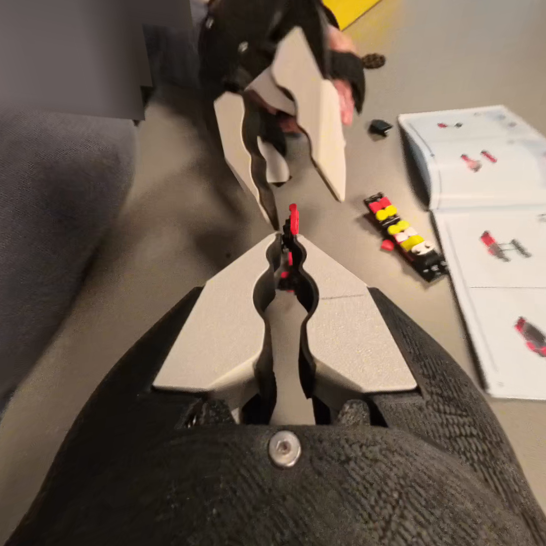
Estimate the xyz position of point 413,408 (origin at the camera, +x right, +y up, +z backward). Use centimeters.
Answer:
(3.1, -3.0, -6.0)

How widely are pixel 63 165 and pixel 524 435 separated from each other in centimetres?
31.7

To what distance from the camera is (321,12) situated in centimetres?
14.2

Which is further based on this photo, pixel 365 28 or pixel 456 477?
pixel 365 28

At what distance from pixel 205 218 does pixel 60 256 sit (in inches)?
4.13

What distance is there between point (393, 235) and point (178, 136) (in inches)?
10.29

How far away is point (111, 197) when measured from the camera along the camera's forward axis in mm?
235

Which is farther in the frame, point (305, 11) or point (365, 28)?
point (365, 28)

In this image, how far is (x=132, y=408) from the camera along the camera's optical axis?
0.064 metres

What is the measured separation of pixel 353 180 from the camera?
0.238m

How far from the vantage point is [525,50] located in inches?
11.65

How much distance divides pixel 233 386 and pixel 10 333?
0.596 feet

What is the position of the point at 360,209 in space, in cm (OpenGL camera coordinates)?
(7.4, 5.3, -22.0)

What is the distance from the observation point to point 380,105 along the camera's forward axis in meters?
0.284

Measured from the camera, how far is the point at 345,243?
207mm

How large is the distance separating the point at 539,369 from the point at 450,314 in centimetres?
4.9

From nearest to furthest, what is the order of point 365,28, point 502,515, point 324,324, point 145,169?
point 502,515 → point 324,324 → point 145,169 → point 365,28

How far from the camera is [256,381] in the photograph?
0.074 m

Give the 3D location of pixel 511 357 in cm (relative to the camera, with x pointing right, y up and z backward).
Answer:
(13.7, -4.8, -14.9)

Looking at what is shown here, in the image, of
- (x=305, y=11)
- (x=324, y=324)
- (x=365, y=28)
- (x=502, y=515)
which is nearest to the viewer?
(x=502, y=515)

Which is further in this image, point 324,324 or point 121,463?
point 324,324

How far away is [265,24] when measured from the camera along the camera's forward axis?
0.156 meters

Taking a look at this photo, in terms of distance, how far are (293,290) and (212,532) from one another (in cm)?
15.5
